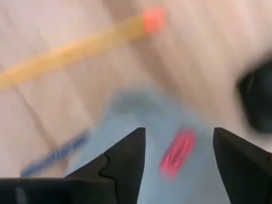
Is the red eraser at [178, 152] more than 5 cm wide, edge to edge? No.
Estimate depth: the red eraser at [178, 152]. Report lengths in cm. Close to 22.7 cm.
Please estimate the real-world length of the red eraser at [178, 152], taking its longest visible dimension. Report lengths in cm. About 5.9 cm, I think.
